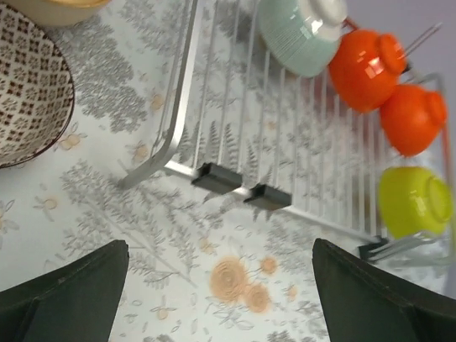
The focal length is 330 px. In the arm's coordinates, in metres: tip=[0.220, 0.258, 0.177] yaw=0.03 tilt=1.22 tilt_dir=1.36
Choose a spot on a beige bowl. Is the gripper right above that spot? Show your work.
Beige bowl: at (51, 13)
Going straight down, the gripper lands at: (120, 270)
Offset right in the picture ≈ -0.083 m
Offset up in the picture ≈ 0.179 m
Picture right, in the arm's axes = (cos(yaw), sin(yaw)) = (cos(0.03), sin(0.03)) = (1.000, 0.030)
Picture up, in the arm's axes = (-sin(yaw), cos(yaw)) = (-0.030, 1.000)
Move = offset right · picture right + offset up · picture up = -0.083 · (1.000, 0.030) + 0.179 · (-0.030, 1.000) = (-0.088, 0.177) m
New position = tip + move = (0.220, 0.258) + (-0.088, 0.177) = (0.132, 0.435) m
Length of the move = √((-0.088)² + 0.177²) = 0.198 m
Lined up (within 0.02 m)? 0.198 ≥ 0.02, so no
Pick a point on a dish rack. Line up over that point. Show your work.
Dish rack: at (274, 140)
Going straight down, the gripper lands at: (120, 270)
Offset right in the picture ≈ 0.174 m
Offset up in the picture ≈ 0.166 m
Picture right, in the arm's axes = (cos(yaw), sin(yaw)) = (cos(0.03), sin(0.03)) = (1.000, 0.030)
Picture up, in the arm's axes = (-sin(yaw), cos(yaw)) = (-0.030, 1.000)
Move = offset right · picture right + offset up · picture up = 0.174 · (1.000, 0.030) + 0.166 · (-0.030, 1.000) = (0.169, 0.171) m
New position = tip + move = (0.220, 0.258) + (0.169, 0.171) = (0.389, 0.429) m
Length of the move = √(0.169² + 0.171²) = 0.240 m
Already lined up (within 0.02 m)? 0.240 ≥ 0.02, so no
